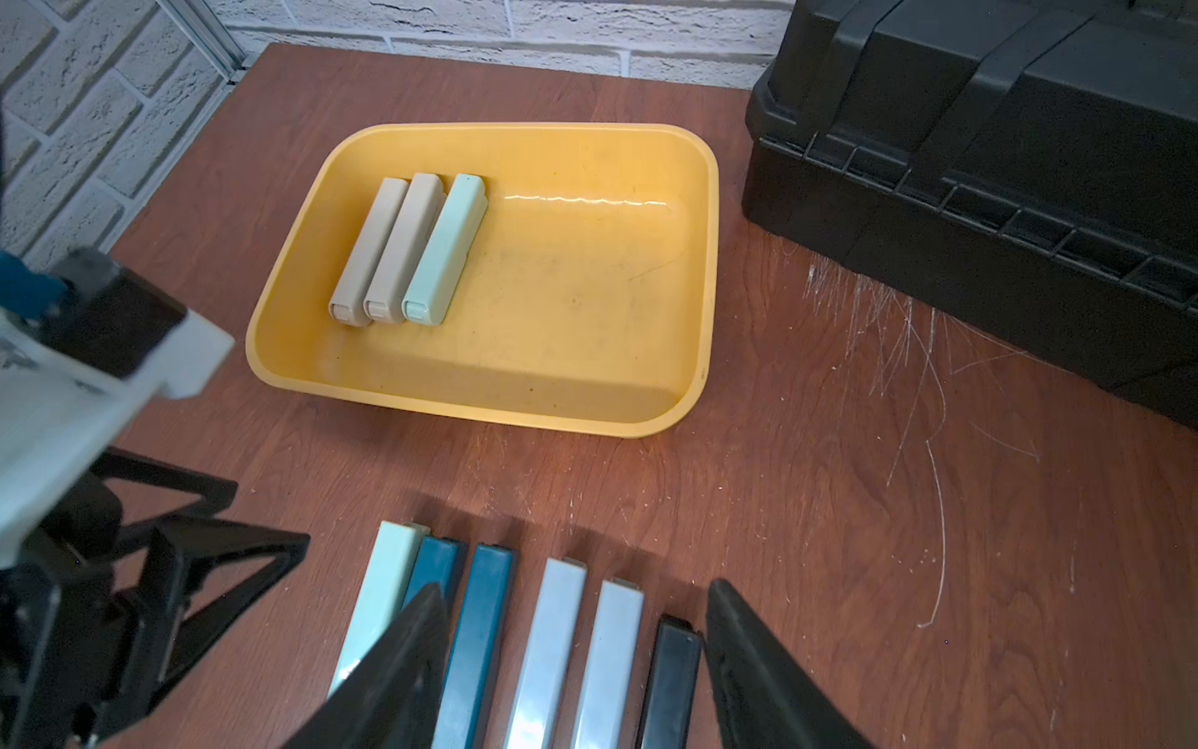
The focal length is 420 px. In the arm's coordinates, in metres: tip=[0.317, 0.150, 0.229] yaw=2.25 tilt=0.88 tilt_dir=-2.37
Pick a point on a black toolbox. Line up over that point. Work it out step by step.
Black toolbox: at (975, 138)
Spot straight below the gripper: (618, 582)
Offset right in the image ≈ 0.202 m
Offset up in the image ≈ 0.207 m
Image right, in the arm's axes = (cos(yaw), sin(yaw)) = (cos(2.25), sin(2.25)) = (-0.628, 0.778)
Image up, in the arm's axes = (-sin(yaw), cos(yaw)) = (-0.778, -0.628)
Move = offset right * image right + offset up * image up = 0.202 * (-0.628, 0.778) + 0.207 * (-0.778, -0.628) = (-0.288, 0.027) m
Goal = tip + move = (0.317, 0.150) + (-0.288, 0.027) = (0.029, 0.177) m
Length of the move = sqrt((-0.288)^2 + 0.027^2) = 0.289 m
Lined up before moving (within 0.02 m)? 0.289 >= 0.02, so no
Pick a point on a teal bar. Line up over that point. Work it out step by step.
Teal bar: at (443, 261)
Spot straight below the gripper: (618, 582)
Offset right in the image ≈ -0.147 m
Offset up in the image ≈ 0.236 m
Image right, in the arm's axes = (cos(yaw), sin(yaw)) = (cos(2.25), sin(2.25)) = (-0.628, 0.778)
Image up, in the arm's axes = (-sin(yaw), cos(yaw)) = (-0.778, -0.628)
Move = offset right * image right + offset up * image up = -0.147 * (-0.628, 0.778) + 0.236 * (-0.778, -0.628) = (-0.091, -0.263) m
Goal = tip + move = (0.317, 0.150) + (-0.091, -0.263) = (0.226, -0.113) m
Length of the move = sqrt((-0.091)^2 + (-0.263)^2) = 0.278 m
Lined up before moving (within 0.02 m)? 0.278 >= 0.02, so no
